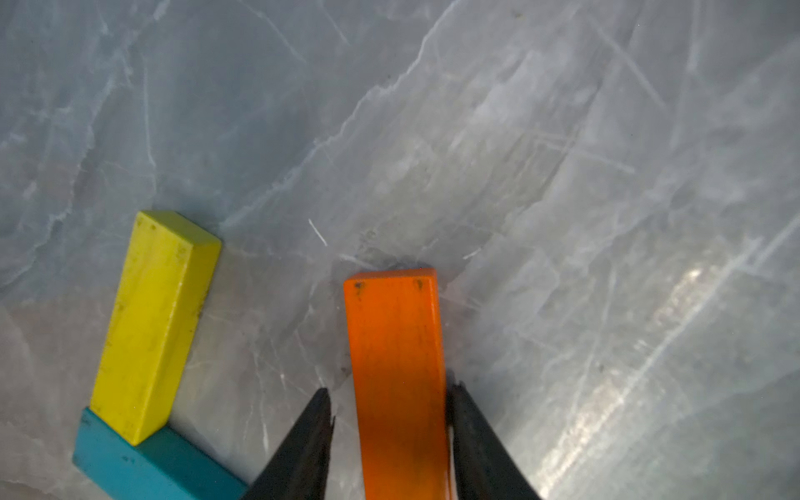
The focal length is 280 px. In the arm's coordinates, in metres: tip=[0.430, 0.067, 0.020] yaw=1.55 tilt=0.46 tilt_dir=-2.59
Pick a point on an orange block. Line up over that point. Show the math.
Orange block: at (396, 368)
Where the gripper would land: (393, 404)
Gap right in the picture ~ 0.004 m
Gap up in the picture ~ 0.016 m
Picture right, in the arm's axes = (cos(yaw), sin(yaw)) = (cos(1.55), sin(1.55)) = (0.021, 1.000)
Picture up, in the arm's axes = (-sin(yaw), cos(yaw)) = (-1.000, 0.021)
Move = gap right * picture right + gap up * picture up = 0.004 * (0.021, 1.000) + 0.016 * (-1.000, 0.021) = (-0.016, 0.004) m
Target = tip + move = (0.430, 0.067) + (-0.016, 0.004) = (0.414, 0.071) m
Distance to move = sqrt((-0.016)**2 + 0.004**2) = 0.016 m
Lined up to begin with (within 0.02 m)? 0.016 < 0.02, so yes
